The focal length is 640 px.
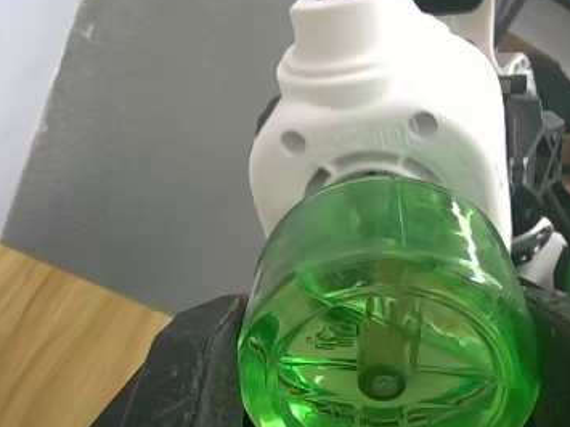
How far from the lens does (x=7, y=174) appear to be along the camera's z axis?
69.2 centimetres

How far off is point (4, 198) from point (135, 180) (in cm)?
14.2

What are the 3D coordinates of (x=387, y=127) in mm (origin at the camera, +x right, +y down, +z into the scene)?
(19, -16, 119)

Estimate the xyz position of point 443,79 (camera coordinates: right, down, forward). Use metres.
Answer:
(0.030, -0.026, 0.123)

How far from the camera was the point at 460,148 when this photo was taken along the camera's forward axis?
11.8 centimetres

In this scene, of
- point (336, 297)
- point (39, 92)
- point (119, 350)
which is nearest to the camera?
point (336, 297)

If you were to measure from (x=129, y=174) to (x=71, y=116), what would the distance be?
3.45 inches

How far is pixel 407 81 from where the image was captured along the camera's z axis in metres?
0.119

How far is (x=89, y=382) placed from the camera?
484mm

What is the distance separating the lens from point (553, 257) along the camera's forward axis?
1.185 feet

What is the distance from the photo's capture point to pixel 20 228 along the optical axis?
780mm

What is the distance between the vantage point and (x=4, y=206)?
0.738 m

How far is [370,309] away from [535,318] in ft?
0.081

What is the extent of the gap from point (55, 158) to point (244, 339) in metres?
0.708

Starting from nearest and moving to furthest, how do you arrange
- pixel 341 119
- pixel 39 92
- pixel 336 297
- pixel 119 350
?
pixel 336 297 < pixel 341 119 < pixel 119 350 < pixel 39 92

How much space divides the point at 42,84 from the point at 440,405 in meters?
0.664

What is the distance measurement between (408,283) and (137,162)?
69.6 centimetres

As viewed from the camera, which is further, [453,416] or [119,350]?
[119,350]

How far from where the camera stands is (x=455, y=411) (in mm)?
91

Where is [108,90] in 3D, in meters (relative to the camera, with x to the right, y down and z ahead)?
(-0.192, -0.133, 0.721)

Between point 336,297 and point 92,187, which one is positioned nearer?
point 336,297

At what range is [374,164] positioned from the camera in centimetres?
12.2
